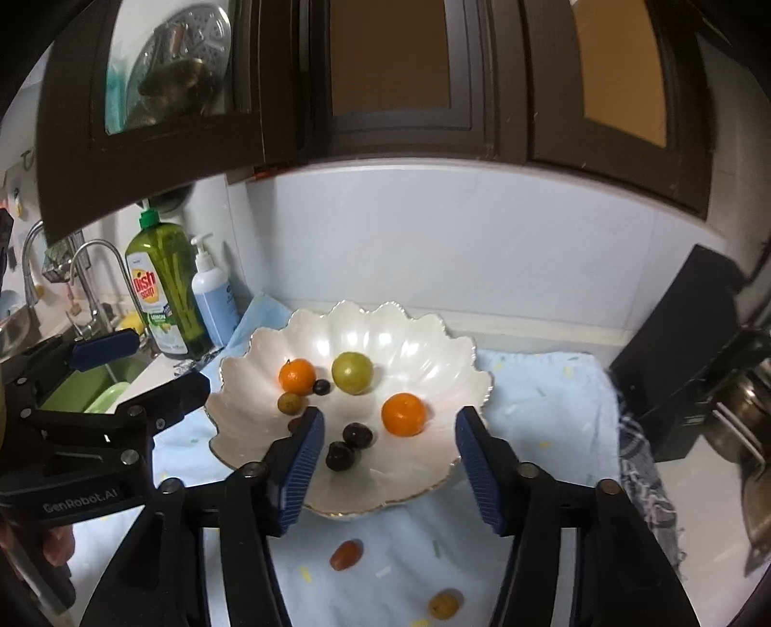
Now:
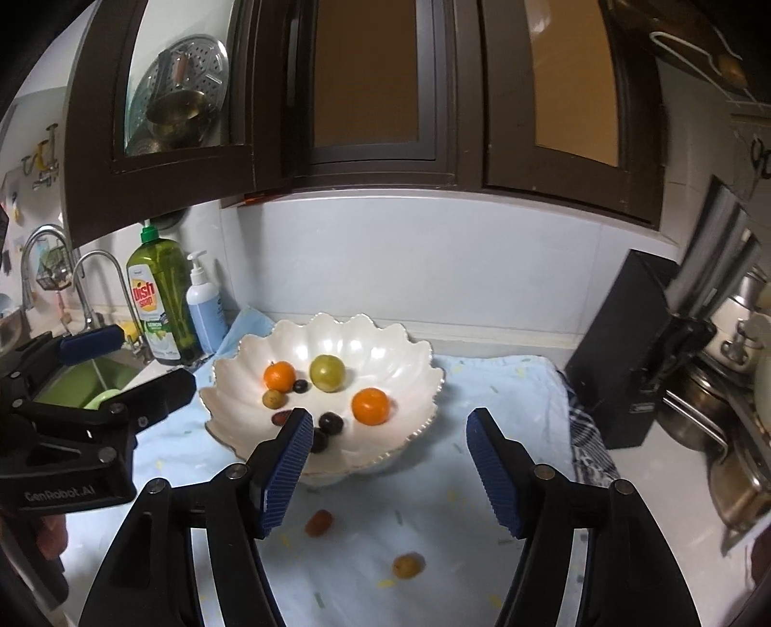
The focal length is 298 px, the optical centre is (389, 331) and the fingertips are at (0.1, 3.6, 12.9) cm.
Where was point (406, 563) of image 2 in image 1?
[444, 604]
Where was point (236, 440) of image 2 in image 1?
[246, 457]
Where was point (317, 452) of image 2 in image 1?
[342, 469]
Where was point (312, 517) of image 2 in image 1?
[337, 548]
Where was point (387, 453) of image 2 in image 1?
[425, 473]
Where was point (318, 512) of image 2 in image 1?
[345, 543]
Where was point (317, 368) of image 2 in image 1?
[340, 367]
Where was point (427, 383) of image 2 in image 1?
[470, 388]
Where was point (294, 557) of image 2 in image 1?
[316, 592]
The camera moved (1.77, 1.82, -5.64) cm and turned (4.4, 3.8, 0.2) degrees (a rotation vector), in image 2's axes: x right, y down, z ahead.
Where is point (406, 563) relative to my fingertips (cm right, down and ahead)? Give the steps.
Same point in image 1: (444, 604)
Lens distortion: too large to triangulate
Estimated depth ≈ 18.6 cm
Right of the camera ≈ 1.3 cm
Down from the camera ≈ 18.7 cm
From the fingertips = (right, down, depth) - fingertips = (1.3, 18.7, 18.6) - (0.1, 3.6, 12.9) = (1.2, 15.1, 5.7) cm
Is that point where the fingertips would close? no
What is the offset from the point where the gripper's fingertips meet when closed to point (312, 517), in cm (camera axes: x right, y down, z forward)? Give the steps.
Same point in image 1: (337, 548)
Lens distortion: too large to triangulate
Estimated depth ≈ 22.8 cm
Right of the camera ≈ -7.1 cm
Down from the camera ≈ 17.1 cm
From the fingertips = (right, down, depth) - fingertips = (-7.1, 17.1, 22.8) - (0.1, 3.6, 12.9) = (-7.2, 13.5, 9.9) cm
Is that point where the fingertips would close? no
